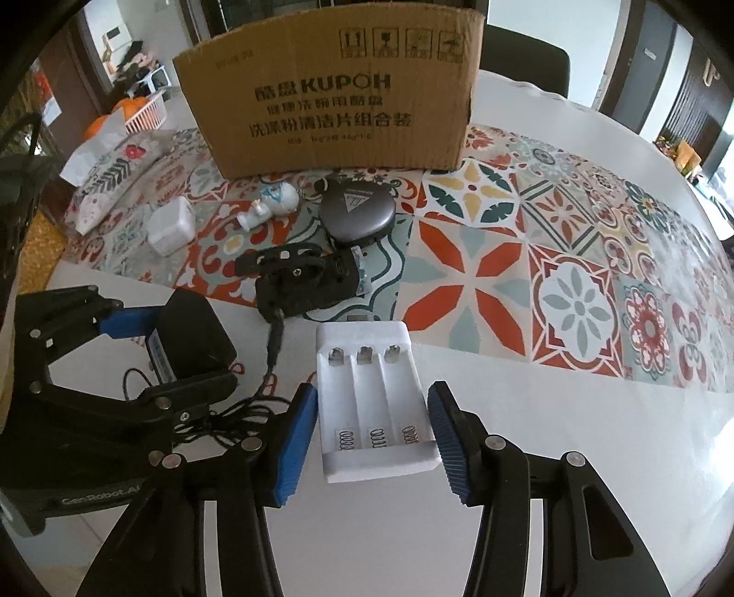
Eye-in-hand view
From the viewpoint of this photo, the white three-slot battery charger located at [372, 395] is 5 inches away.
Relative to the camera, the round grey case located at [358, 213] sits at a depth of 7 inches.
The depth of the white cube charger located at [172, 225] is 8 inches.
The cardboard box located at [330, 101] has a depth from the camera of 7 inches.
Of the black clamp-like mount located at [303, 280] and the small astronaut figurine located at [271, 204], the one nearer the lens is the black clamp-like mount.
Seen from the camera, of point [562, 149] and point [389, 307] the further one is point [562, 149].
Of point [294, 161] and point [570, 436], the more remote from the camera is point [294, 161].
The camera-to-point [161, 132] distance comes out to 12 inches.
